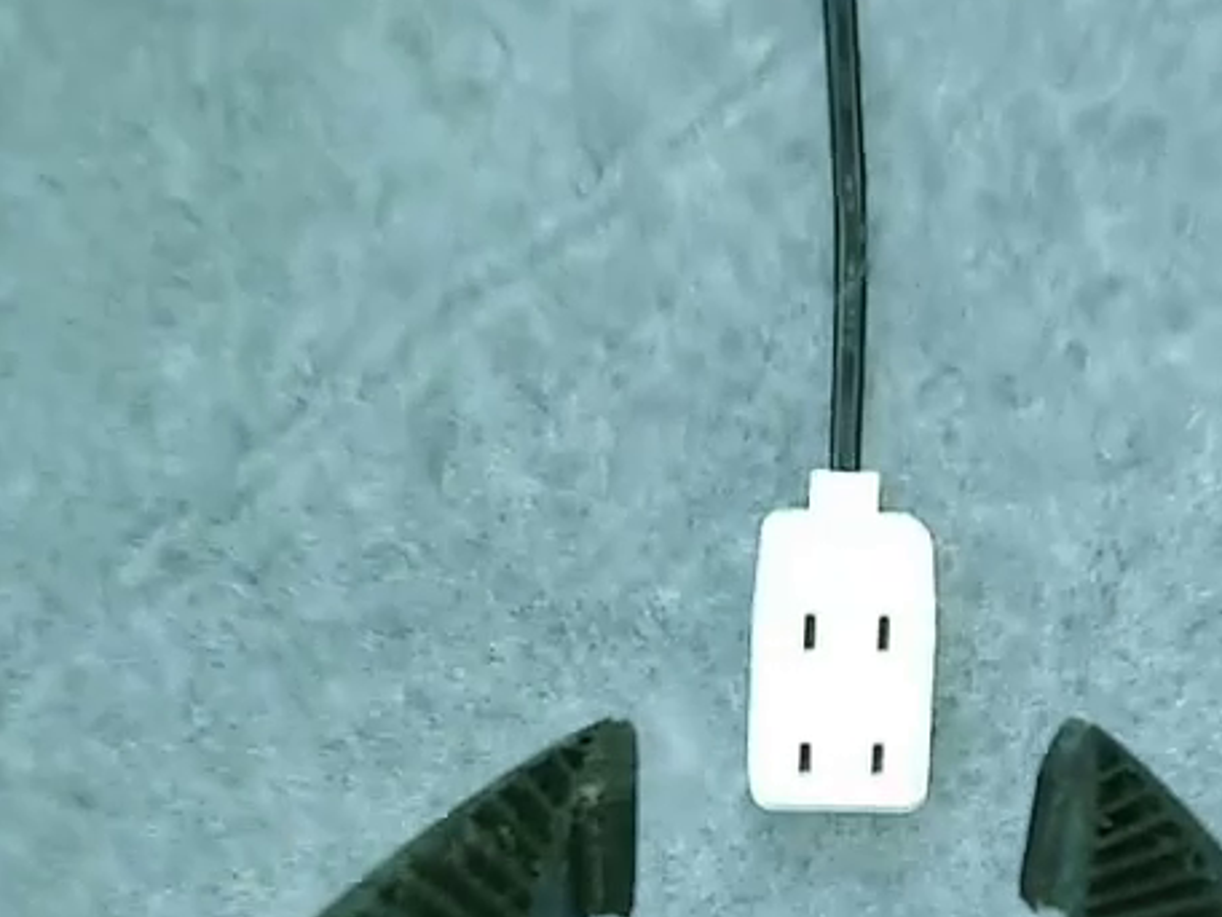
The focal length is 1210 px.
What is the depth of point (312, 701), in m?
0.219
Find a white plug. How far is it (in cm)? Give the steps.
Pixel: (845, 585)
Edges: (841, 473), (841, 811)
Apparent span = 811 - 473 = 338 px
Actual span: about 5.6 cm
Depth = focal length * actual span / apparent span = 1210 * 5.6 / 338 = 20.0 cm
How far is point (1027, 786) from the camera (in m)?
0.223
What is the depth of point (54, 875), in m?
0.224
